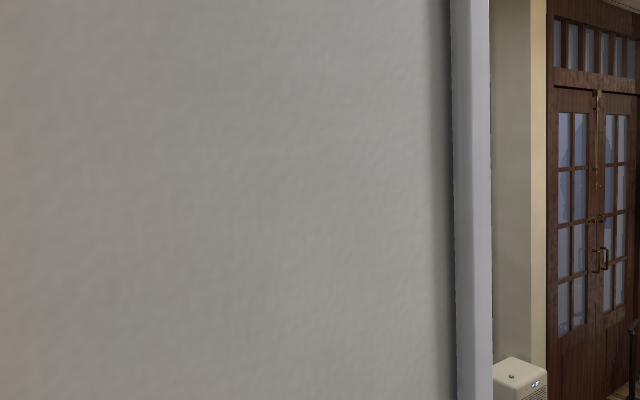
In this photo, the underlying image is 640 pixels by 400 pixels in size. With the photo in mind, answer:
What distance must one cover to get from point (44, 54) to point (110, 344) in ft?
0.609

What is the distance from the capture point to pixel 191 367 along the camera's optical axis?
31.1 cm

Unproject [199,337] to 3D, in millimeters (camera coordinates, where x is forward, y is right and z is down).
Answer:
(313, -89, 101)

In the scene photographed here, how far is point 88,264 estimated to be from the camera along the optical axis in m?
0.270

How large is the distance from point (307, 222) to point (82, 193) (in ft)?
0.553

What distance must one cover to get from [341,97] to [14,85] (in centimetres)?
23.5

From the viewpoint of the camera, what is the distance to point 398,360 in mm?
428

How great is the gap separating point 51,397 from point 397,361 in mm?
297

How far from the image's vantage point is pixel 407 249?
0.427 meters

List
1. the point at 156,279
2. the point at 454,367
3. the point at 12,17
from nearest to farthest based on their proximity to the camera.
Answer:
the point at 12,17 < the point at 156,279 < the point at 454,367

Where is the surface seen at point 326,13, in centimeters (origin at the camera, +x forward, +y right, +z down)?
(36.0, 0.6, -15.8)

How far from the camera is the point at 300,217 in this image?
356 mm

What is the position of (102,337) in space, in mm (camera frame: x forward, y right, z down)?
(277, -142, 90)

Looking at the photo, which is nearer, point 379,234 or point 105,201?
point 105,201

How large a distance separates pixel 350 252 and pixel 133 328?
0.615 ft

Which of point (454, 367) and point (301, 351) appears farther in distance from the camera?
point (454, 367)

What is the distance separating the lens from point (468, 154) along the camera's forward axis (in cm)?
43.0

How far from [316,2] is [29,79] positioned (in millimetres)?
219

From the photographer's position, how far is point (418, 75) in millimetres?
423

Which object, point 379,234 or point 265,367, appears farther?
point 379,234

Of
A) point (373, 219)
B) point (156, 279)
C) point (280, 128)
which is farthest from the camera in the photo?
point (373, 219)

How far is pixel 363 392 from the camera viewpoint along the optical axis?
404 millimetres

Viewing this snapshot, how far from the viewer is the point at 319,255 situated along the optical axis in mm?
368
